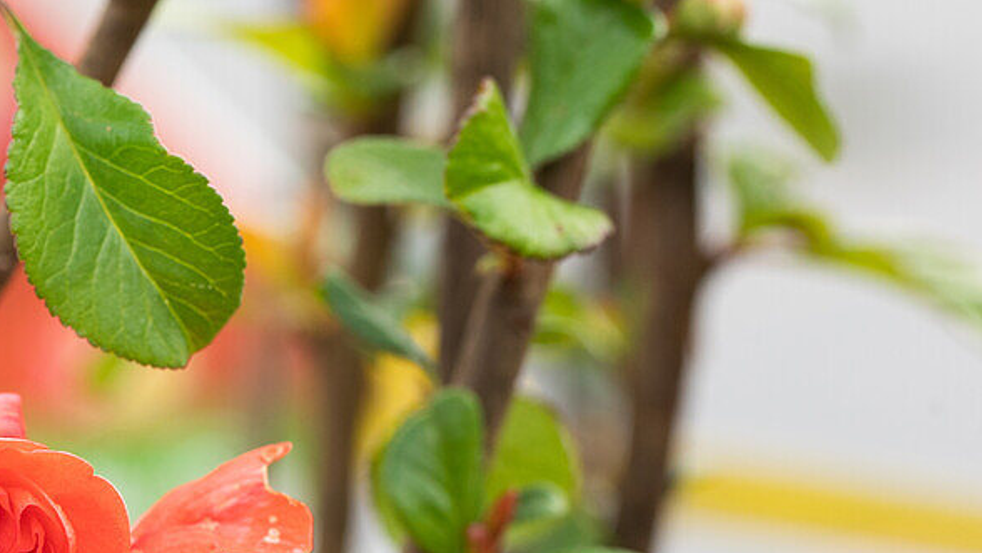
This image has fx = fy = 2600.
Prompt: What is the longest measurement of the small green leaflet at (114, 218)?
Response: Along its longest axis, the small green leaflet at (114, 218) measures 1.5 in.

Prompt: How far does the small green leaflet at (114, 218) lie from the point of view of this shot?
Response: In camera coordinates, the small green leaflet at (114, 218) has a depth of 10.7 in.

